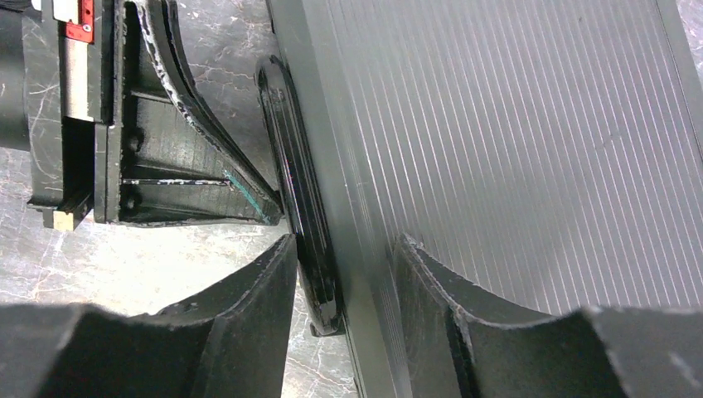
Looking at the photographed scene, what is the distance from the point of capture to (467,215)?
0.158 metres

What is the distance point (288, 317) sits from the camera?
11.9 cm

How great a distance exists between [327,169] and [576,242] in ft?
0.390

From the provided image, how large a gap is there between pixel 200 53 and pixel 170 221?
136 millimetres

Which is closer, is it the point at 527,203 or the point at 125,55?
the point at 125,55

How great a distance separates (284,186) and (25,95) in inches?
3.79

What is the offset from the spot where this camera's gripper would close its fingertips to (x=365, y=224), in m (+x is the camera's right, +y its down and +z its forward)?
(0.008, -0.007, 0.002)

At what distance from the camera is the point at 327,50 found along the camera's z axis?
156 mm

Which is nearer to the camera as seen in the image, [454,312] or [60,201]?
[454,312]

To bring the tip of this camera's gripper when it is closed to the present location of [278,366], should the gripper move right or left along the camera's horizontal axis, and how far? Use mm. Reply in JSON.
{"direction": "left", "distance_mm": 19}

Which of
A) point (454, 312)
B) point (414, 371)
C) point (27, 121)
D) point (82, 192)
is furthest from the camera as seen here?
point (82, 192)

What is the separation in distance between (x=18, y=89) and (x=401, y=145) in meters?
0.147

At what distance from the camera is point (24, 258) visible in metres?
0.225

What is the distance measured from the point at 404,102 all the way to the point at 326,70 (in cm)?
3.7

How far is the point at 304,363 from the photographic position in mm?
240

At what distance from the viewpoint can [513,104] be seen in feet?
0.544

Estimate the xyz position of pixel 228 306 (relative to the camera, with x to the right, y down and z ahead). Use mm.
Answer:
(-26, 23, 76)

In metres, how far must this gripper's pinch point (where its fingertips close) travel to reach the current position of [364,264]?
0.013

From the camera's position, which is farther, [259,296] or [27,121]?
[27,121]

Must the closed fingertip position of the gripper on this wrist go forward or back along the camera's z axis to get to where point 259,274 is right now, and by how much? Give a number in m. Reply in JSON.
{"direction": "back", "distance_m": 0.052}

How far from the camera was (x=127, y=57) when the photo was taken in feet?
0.448

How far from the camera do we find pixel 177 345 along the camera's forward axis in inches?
1.84

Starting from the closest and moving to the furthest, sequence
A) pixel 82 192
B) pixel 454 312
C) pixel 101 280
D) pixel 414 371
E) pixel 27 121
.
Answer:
1. pixel 454 312
2. pixel 414 371
3. pixel 27 121
4. pixel 82 192
5. pixel 101 280

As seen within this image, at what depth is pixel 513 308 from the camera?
7.4 centimetres

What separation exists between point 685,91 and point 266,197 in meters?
0.218

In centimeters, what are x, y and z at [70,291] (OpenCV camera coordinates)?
(-17.9, 5.8, 22.7)

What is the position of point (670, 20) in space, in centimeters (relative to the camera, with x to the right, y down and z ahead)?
(16.1, -9.0, 17.9)
